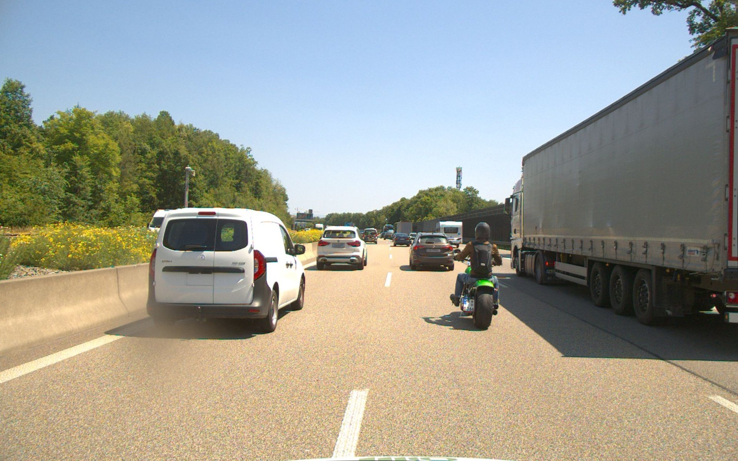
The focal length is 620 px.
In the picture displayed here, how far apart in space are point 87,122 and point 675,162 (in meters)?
71.4

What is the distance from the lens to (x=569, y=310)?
12.4 m

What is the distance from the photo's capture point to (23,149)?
6567 cm

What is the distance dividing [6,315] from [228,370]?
9.64 ft

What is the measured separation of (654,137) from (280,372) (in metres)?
7.33

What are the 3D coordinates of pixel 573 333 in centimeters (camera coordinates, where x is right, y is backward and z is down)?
(307, -963, 157)

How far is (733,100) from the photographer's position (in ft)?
25.9

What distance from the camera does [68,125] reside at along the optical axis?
2767 inches

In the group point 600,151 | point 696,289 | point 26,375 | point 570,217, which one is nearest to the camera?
point 26,375

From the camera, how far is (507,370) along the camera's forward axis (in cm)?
700

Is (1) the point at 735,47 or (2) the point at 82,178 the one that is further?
(2) the point at 82,178

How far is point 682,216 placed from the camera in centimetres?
929

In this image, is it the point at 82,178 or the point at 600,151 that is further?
the point at 82,178

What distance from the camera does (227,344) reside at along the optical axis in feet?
27.3

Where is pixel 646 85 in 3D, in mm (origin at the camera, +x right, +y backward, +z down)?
(4727, -10811, -2338)

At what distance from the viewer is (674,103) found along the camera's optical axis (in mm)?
9708

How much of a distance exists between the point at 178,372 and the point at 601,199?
31.9 ft

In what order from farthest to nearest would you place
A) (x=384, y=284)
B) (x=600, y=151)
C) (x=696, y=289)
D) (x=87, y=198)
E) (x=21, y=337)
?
(x=87, y=198)
(x=384, y=284)
(x=600, y=151)
(x=696, y=289)
(x=21, y=337)

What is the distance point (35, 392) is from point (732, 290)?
29.2 feet

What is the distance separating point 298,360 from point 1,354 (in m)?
3.42

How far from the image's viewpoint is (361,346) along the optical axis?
8.34 metres

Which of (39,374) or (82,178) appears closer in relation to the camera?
(39,374)

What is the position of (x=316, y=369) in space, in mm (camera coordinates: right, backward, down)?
(-672, -7106, 1555)
